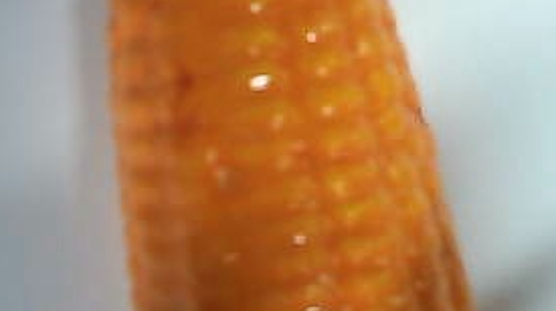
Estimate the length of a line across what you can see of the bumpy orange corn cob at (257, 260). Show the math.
Real size ≈ 4.2 cm
Edges: (129, 285), (449, 224)
Apparent size = √((449 - 129)² + (285 - 224)²) = 326 px
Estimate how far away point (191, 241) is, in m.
0.110
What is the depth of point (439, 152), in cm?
15.7
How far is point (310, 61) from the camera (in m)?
0.108
